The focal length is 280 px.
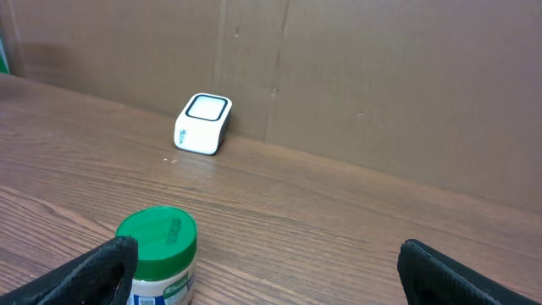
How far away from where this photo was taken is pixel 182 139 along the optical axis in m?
0.539

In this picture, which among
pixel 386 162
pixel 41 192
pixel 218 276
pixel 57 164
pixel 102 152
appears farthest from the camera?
pixel 386 162

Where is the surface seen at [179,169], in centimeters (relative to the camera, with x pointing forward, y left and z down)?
(48.5, 15.8, 3.1)

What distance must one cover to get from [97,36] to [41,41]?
199 mm

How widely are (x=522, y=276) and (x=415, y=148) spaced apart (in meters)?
0.272

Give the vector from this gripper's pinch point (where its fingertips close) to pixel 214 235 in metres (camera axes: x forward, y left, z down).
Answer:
(0.260, 0.069, 0.073)

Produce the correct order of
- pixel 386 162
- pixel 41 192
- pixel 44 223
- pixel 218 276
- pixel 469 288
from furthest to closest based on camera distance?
pixel 386 162, pixel 41 192, pixel 44 223, pixel 218 276, pixel 469 288

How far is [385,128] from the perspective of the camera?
0.581 m

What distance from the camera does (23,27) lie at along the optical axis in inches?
29.60

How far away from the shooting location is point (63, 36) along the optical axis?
0.726m

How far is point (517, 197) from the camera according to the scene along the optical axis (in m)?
0.557

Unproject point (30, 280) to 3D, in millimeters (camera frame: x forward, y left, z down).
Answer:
(262, 229, 124)

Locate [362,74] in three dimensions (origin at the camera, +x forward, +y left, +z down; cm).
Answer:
(55.5, -19.1, -15.6)

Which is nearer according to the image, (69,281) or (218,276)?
(69,281)

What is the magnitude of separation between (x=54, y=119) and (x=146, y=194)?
0.349 metres

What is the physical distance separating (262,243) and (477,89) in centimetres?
48.8

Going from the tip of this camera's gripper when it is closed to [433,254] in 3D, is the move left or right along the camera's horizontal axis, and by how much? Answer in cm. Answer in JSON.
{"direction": "right", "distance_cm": 4.7}

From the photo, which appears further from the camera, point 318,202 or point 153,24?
point 153,24

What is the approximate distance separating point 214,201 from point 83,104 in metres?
0.498

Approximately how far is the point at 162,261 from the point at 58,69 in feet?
2.703

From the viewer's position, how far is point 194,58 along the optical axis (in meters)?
0.642

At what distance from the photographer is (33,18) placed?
2.400 ft

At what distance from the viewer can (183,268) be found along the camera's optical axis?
0.227 metres

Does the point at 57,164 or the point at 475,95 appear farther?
the point at 475,95

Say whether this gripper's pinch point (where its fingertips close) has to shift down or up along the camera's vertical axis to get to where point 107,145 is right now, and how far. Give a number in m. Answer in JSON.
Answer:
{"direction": "up", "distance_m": 0.046}

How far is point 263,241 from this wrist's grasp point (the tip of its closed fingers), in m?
0.276

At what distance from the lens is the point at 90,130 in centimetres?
56.2
